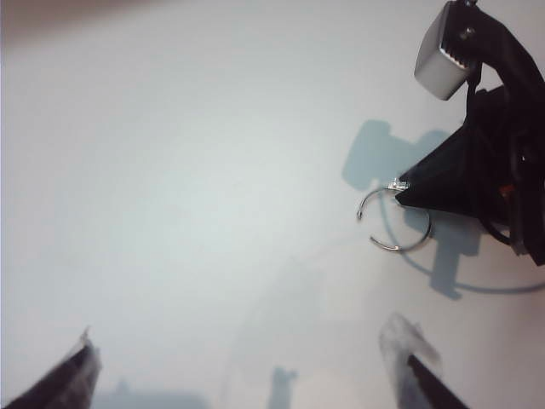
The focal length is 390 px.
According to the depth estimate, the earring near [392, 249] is 28 cm from the camera.
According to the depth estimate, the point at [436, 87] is 20 cm from the camera.
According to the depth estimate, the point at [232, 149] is 32 cm from the camera.
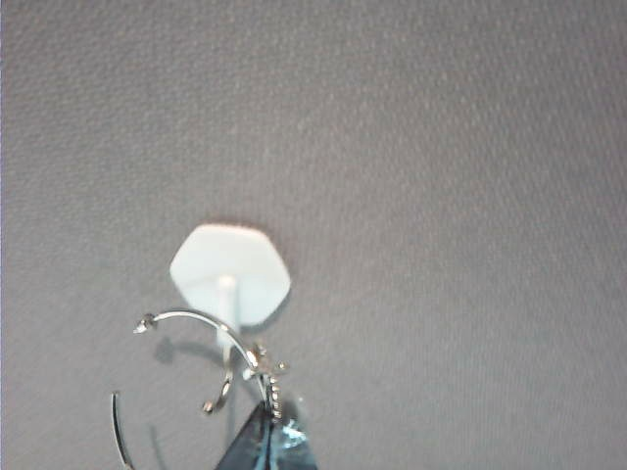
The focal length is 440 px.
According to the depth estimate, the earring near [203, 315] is 13 cm from the camera.
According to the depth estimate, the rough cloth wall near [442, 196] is 11 cm from the camera.
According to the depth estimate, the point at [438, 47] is 9 cm from the camera.
